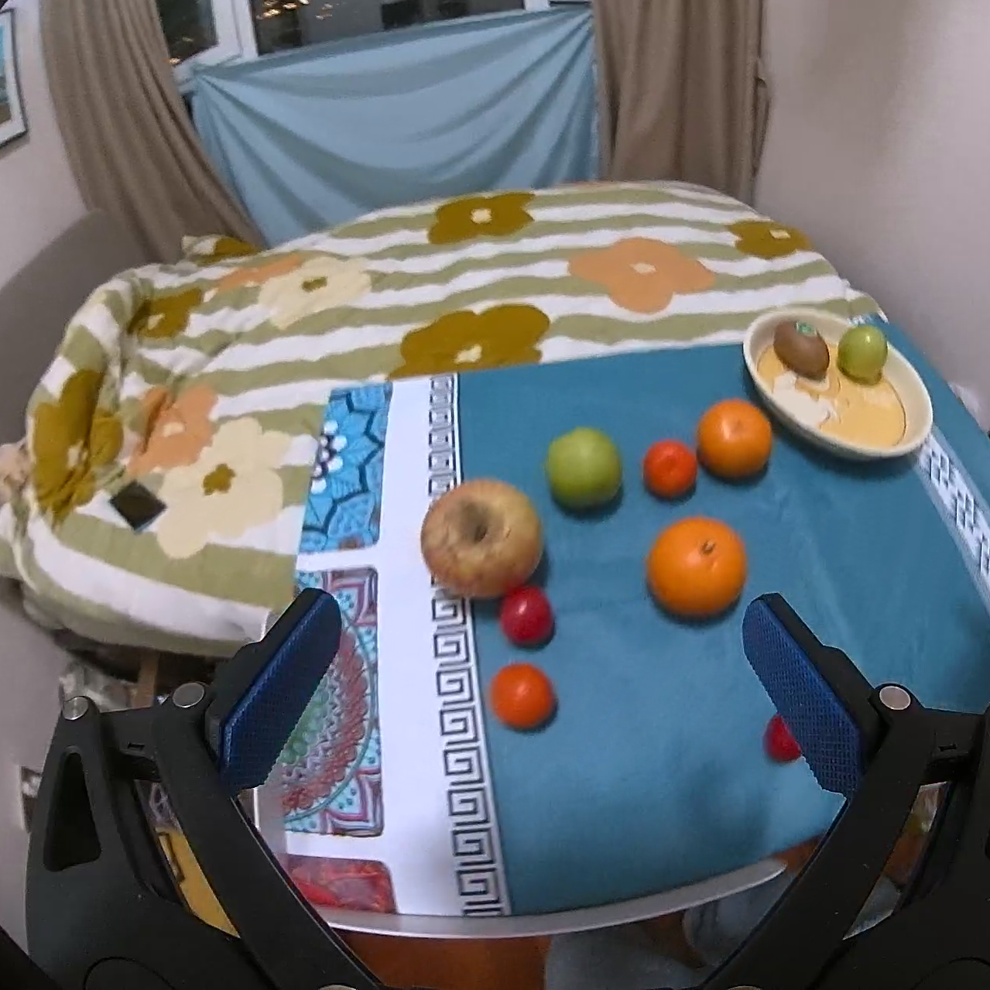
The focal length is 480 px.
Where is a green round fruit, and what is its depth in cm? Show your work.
Position in the image: (584, 460)
Opposite edges: (583, 427), (583, 508)
Size in pixels = 508 - 427 = 81 px
True size ~ 5.4 cm
Depth = focal length * true size / size in pixels = 480 * 5.4 / 81 = 32.0 cm
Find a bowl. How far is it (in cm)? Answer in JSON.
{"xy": [919, 415], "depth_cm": 34.4}
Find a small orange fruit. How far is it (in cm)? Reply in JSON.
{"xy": [695, 562], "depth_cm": 25.2}
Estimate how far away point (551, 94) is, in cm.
121.1
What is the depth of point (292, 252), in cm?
104.5
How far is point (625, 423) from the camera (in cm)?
38.9
